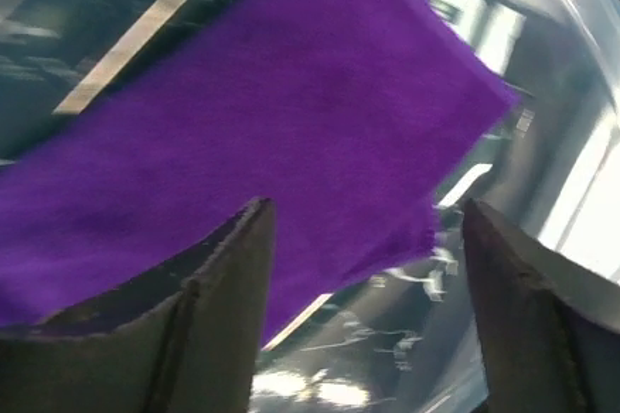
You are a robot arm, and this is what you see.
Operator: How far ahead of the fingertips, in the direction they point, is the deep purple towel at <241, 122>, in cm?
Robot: 8.3
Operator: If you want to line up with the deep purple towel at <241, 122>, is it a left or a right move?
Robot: left
